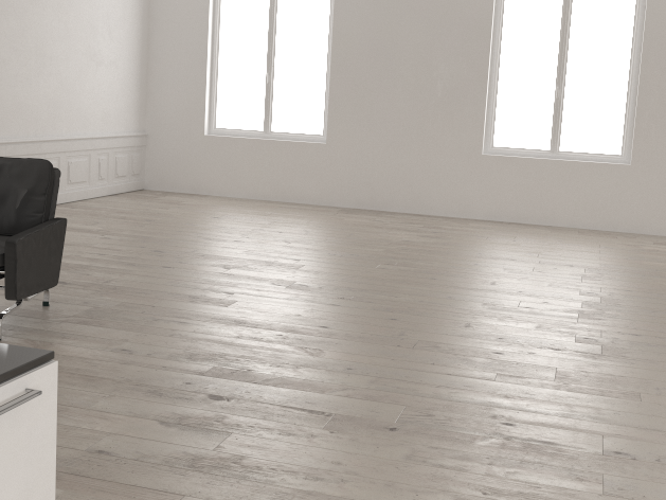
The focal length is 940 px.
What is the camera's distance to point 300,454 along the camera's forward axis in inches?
152

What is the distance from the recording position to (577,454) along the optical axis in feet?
13.3

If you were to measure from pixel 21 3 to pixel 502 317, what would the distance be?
645 centimetres

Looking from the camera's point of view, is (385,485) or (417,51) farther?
(417,51)

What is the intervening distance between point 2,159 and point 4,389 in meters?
4.37

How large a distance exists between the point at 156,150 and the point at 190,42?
1.58 metres

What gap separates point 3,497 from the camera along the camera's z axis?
187 cm

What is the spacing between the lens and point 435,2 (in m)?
11.7

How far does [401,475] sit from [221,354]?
1.78 m

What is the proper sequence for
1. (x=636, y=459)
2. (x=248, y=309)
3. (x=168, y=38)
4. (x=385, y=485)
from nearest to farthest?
(x=385, y=485), (x=636, y=459), (x=248, y=309), (x=168, y=38)

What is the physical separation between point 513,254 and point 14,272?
5.46 m

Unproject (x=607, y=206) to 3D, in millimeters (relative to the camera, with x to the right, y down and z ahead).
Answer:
(3344, -540, 11495)

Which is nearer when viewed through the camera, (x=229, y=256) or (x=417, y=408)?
(x=417, y=408)

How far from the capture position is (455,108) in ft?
38.8

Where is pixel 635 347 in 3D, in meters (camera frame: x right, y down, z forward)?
(1.89, 0.61, 5.93)

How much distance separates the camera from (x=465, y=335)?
19.6ft

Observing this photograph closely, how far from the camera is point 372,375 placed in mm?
5007

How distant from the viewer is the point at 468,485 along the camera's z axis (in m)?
3.66

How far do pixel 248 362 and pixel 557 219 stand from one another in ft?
24.3

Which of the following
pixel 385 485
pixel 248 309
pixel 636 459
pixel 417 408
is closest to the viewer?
pixel 385 485

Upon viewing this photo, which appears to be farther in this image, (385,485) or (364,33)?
(364,33)

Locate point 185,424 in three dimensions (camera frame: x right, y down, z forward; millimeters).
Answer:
(-647, 763, 4122)

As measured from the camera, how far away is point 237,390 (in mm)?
4624
